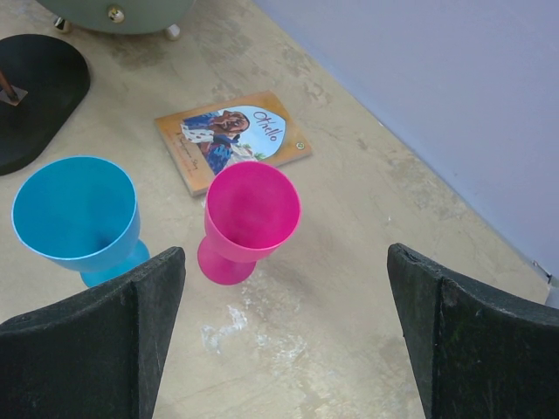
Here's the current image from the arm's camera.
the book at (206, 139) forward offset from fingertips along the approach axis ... 30.8cm.
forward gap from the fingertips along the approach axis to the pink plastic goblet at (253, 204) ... 14.9cm.
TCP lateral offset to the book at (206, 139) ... Left: 11.1cm.
